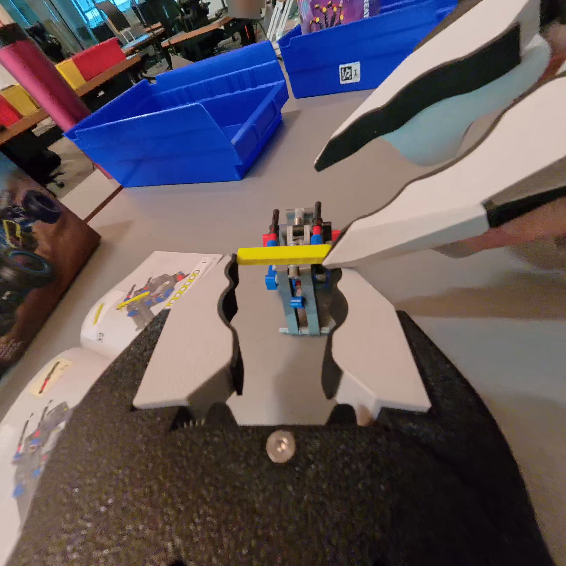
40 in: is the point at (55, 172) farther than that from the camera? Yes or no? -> Yes.
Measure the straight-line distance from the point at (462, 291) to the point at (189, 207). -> About 13.2 in.
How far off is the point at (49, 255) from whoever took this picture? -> About 11.2 in.
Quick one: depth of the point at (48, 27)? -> About 185.7 in.
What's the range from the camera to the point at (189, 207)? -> About 13.5 in.
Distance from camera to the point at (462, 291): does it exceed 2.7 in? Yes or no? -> Yes.
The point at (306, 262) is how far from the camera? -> About 5.3 in.
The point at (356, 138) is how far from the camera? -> About 5.2 in.
